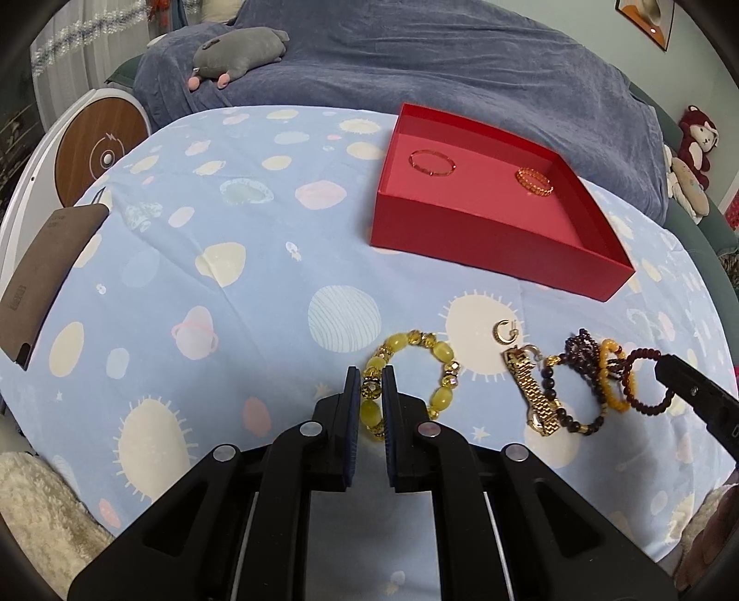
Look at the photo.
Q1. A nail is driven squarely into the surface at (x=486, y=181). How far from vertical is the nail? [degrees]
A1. 1

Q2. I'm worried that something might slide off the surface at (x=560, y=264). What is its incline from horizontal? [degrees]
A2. 88

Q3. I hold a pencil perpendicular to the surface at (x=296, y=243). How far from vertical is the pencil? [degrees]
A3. 0

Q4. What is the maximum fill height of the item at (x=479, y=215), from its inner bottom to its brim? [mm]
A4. 48

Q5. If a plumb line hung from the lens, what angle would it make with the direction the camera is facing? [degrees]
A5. 35

